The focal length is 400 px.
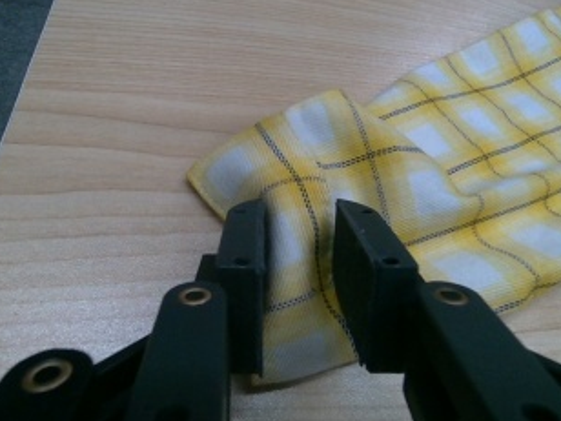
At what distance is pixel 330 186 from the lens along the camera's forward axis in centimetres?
10.6

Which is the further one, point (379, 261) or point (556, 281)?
point (556, 281)

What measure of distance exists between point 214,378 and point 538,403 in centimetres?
3.9

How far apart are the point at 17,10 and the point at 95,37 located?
3.910ft

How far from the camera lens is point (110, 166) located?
0.397 ft

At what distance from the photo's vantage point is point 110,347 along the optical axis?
94 millimetres

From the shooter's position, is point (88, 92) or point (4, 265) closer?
point (4, 265)

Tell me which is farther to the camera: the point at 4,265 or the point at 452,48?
the point at 452,48

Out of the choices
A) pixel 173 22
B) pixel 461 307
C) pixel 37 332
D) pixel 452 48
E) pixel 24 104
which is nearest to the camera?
pixel 461 307

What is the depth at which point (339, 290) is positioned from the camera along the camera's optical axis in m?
0.09

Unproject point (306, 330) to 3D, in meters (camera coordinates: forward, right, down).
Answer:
(0.087, 0.006, 0.026)

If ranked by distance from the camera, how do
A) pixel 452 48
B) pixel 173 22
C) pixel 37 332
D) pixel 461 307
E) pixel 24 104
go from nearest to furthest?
pixel 461 307, pixel 37 332, pixel 24 104, pixel 173 22, pixel 452 48

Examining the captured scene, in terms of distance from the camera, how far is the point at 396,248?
7.8 centimetres

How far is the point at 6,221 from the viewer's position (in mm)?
105

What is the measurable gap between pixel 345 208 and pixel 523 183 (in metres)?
0.09

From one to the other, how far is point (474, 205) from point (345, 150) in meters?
0.05

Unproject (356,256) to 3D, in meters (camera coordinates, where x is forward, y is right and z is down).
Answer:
(0.082, 0.015, 0.009)

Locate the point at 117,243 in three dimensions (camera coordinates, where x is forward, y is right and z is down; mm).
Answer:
(109, -46, 9)

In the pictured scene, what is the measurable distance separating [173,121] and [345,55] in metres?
0.08

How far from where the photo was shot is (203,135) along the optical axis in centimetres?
13.4

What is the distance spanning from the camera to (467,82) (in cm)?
17.6

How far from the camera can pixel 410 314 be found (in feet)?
0.24

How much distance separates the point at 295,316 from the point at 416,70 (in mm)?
132
